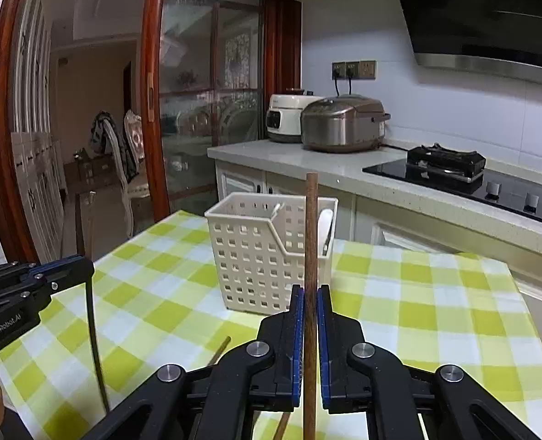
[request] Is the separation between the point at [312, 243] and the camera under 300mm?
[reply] Yes.
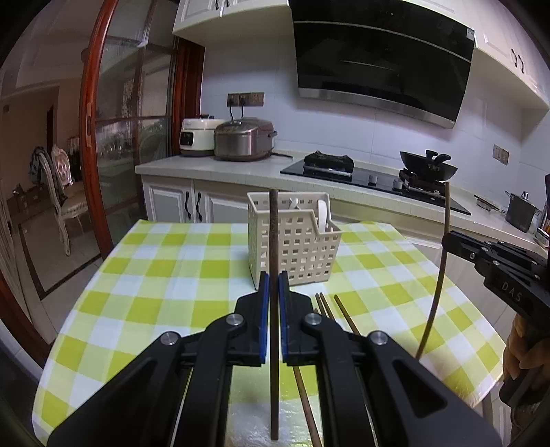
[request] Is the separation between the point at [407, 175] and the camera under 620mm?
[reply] No.
